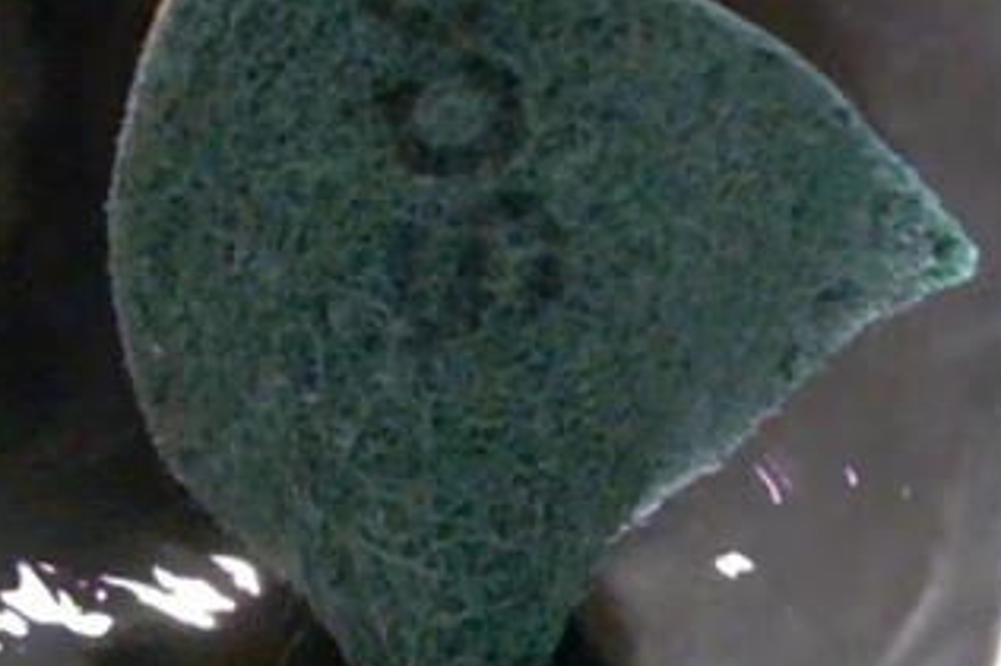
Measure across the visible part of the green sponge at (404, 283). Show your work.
Real size ≈ 5.4 cm
Edges: (143, 62), (661, 501)
Size in the image = √((661 - 143)² + (501 - 62)²) = 679 px
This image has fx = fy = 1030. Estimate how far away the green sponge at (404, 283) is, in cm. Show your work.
Depth = focal length · real size / size in the image = 1030 · 5.4 / 679 = 8.2 cm
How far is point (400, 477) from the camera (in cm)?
7.9
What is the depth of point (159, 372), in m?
0.082
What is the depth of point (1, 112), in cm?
8.9
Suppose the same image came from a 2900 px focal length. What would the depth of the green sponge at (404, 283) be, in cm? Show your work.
Depth = focal length · real size / size in the image = 2900 · 5.4 / 679 = 23.1 cm
